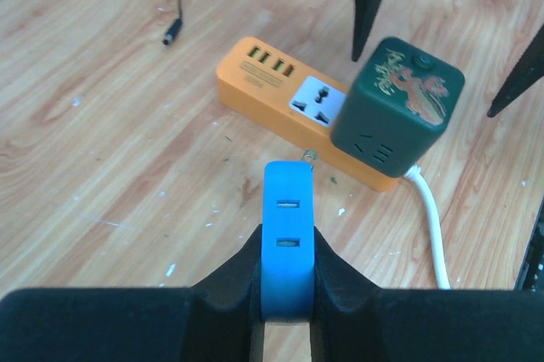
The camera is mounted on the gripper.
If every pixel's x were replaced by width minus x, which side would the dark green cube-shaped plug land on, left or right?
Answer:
left
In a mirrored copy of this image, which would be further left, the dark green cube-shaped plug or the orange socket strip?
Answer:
the dark green cube-shaped plug
